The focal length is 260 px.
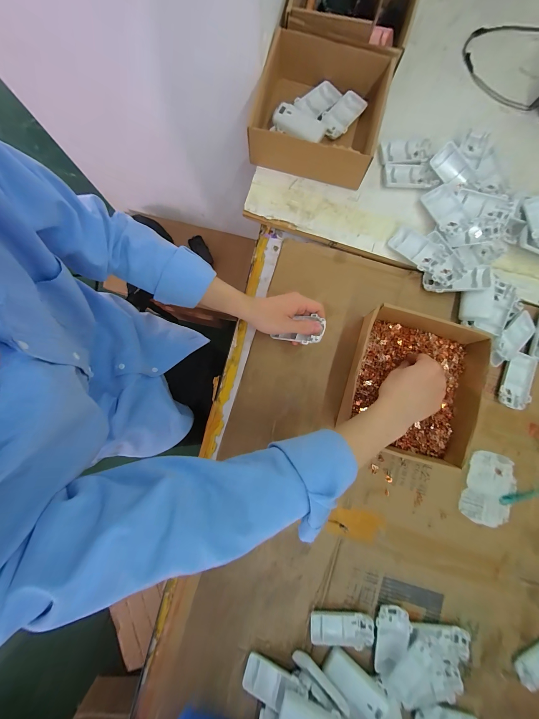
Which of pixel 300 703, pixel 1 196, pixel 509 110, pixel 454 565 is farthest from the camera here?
pixel 509 110

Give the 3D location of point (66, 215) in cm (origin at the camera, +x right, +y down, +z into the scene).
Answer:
(-21.8, -15.5, 27.6)

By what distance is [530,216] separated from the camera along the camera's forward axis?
0.443 metres

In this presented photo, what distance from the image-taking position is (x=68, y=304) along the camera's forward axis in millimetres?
335

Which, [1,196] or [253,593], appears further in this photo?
[253,593]

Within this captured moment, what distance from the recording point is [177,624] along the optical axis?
0.406 meters

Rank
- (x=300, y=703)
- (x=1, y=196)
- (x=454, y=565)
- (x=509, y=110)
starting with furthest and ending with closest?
1. (x=509, y=110)
2. (x=454, y=565)
3. (x=300, y=703)
4. (x=1, y=196)

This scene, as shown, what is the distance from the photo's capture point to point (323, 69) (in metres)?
0.454

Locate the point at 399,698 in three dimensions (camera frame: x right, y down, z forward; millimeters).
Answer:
(179, 469, 355)

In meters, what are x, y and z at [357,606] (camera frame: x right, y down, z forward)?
(0.135, 0.377, 0.392)

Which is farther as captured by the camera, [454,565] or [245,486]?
[454,565]

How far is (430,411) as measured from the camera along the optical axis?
33.5 centimetres

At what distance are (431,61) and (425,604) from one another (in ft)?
3.129

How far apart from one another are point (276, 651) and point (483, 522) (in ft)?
1.260

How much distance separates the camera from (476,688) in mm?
383

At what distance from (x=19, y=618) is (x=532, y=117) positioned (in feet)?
3.220

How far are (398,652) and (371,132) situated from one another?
85.2 centimetres

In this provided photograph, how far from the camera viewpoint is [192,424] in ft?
1.806

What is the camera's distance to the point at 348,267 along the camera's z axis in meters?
0.468

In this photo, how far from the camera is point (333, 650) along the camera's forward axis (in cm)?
37.9

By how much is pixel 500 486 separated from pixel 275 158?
2.190 feet

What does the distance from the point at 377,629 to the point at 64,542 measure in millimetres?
448

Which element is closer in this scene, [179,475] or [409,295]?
[179,475]
